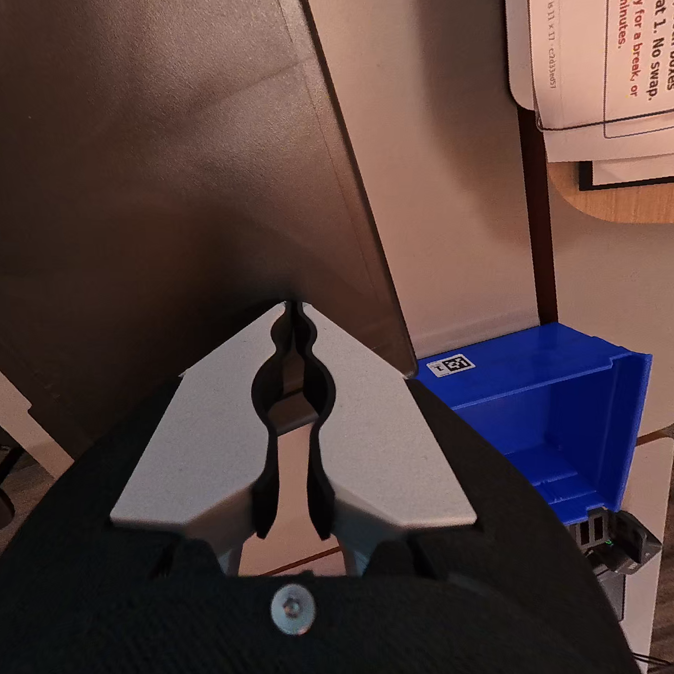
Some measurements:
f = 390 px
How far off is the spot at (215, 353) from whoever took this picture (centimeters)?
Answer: 10.0cm.
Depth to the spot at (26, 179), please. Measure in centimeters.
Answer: 11.3cm.
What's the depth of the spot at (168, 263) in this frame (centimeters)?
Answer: 13.5cm.
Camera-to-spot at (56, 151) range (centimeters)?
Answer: 11.2cm.
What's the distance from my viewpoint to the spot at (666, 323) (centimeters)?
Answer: 49.5cm.
